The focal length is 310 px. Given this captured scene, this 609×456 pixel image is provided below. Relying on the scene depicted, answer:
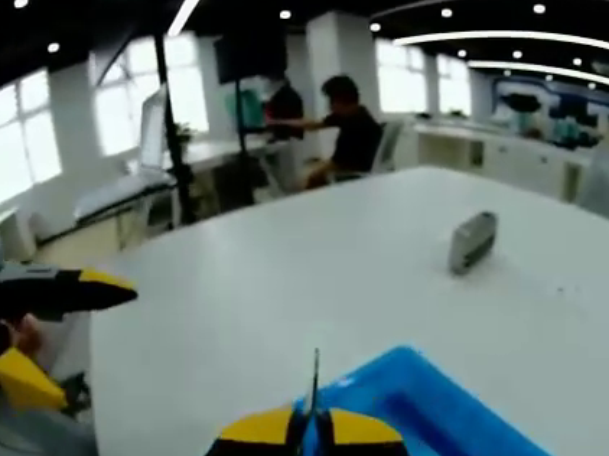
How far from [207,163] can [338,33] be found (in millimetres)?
2557

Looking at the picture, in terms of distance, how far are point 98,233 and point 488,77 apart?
7.507 m

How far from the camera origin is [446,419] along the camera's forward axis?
18.3 cm

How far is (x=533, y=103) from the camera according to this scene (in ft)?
11.549

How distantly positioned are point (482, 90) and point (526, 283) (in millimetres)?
6816

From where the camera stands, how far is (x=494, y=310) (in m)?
0.324

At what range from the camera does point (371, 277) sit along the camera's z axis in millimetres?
426

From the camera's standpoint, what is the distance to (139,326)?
1.174ft

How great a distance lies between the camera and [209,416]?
0.754 ft

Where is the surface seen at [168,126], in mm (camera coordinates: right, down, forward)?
(-395, -305, 798)

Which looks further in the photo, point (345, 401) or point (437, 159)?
point (437, 159)

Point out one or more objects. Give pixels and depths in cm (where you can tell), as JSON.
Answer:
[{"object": "tweezers", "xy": [315, 383]}, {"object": "container", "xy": [446, 439], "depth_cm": 17.8}]

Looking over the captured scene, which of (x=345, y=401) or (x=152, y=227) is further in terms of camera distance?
(x=152, y=227)

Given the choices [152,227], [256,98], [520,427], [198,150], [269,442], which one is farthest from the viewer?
[198,150]

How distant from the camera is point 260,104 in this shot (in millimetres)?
1657

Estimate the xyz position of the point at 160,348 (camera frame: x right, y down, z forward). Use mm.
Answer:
(-174, 141, 317)

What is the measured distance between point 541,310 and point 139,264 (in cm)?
68.1

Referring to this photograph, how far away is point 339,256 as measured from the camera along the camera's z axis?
496mm
